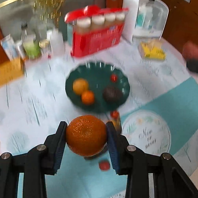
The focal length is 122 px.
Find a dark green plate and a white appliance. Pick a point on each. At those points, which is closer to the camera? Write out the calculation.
Dark green plate: at (121, 83), depth ≈ 45.2 cm
White appliance: at (146, 18), depth ≈ 53.2 cm
Comparison: 45.2 < 53.2
Answer: dark green plate
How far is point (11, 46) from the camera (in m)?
0.49
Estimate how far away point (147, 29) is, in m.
0.52
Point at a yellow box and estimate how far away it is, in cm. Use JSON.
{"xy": [7, 73], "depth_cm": 46.4}
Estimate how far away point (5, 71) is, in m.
0.47
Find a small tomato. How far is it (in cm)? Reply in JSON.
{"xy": [113, 77], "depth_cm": 45.7}
